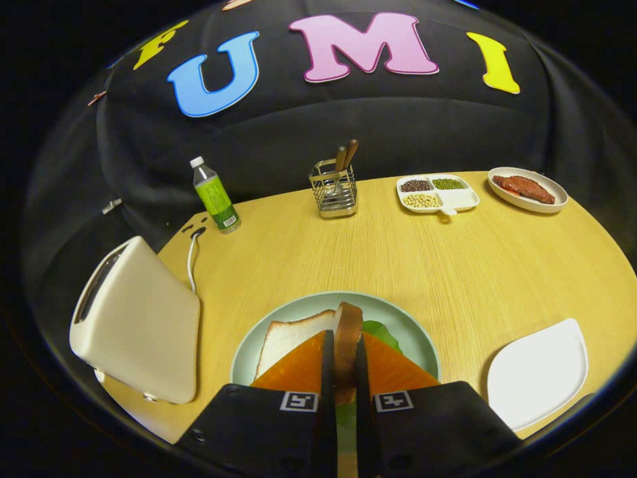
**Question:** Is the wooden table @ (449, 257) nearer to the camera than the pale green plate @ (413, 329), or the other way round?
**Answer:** The pale green plate

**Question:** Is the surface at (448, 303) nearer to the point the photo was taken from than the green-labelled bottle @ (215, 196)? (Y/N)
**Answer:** Y

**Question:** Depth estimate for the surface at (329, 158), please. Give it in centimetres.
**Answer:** About 56.5 centimetres

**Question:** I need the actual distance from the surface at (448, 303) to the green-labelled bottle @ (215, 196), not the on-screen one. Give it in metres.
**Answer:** About 0.508 metres

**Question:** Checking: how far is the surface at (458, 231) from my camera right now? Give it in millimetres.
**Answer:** About 296 millimetres

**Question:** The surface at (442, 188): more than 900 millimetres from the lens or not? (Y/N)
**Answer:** N

